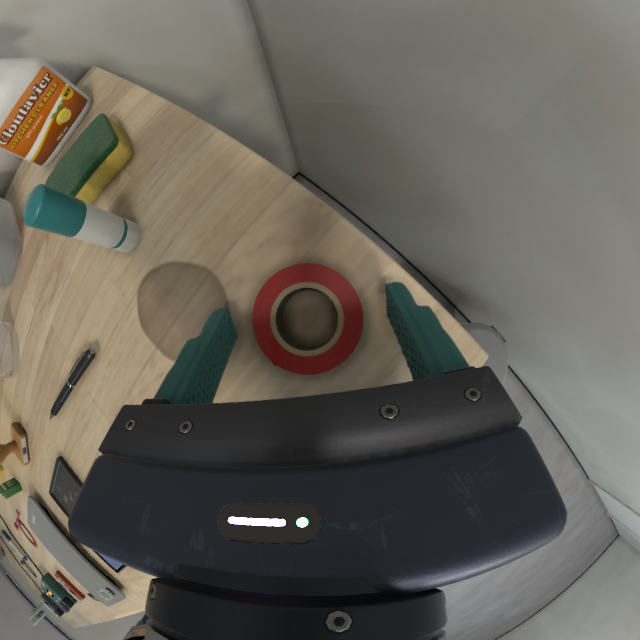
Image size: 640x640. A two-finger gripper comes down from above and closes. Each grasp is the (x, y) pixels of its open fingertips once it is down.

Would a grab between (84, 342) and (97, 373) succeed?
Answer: No

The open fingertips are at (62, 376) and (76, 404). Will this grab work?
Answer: Yes

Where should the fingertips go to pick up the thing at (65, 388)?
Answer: [[65, 373], [78, 400]]

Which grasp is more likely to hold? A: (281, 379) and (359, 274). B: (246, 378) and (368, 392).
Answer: A

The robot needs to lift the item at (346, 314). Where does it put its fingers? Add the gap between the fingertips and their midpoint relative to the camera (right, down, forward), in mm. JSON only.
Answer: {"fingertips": [[296, 250], [322, 387]], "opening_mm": 85, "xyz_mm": [-6, 0, 165]}

